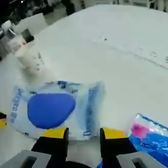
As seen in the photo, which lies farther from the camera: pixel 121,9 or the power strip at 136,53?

It's pixel 121,9.

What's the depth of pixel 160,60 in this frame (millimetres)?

About 206 mm.

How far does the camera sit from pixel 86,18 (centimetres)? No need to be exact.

It's roughly 53 cm from the lens.

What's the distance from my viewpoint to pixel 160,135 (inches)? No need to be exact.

Roughly 4 in.

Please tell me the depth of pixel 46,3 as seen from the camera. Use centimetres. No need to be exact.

It's roughly 350 cm from the lens.

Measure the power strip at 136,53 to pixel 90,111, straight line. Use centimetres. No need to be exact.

roughly 19 cm

